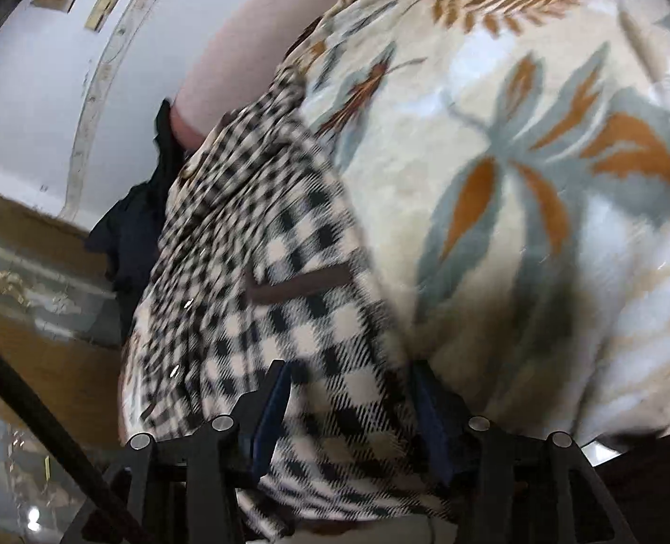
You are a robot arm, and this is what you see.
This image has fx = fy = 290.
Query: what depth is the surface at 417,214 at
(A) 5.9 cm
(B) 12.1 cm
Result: B
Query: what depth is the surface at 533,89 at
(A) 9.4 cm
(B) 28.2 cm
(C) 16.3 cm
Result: A
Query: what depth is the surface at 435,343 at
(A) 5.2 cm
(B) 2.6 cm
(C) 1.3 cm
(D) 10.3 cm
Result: D
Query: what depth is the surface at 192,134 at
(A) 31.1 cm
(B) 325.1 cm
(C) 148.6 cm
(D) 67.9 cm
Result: D
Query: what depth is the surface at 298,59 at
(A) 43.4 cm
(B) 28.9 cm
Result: A
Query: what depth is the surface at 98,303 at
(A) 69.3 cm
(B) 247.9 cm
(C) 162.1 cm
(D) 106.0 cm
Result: D
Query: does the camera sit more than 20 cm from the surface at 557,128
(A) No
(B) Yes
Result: A
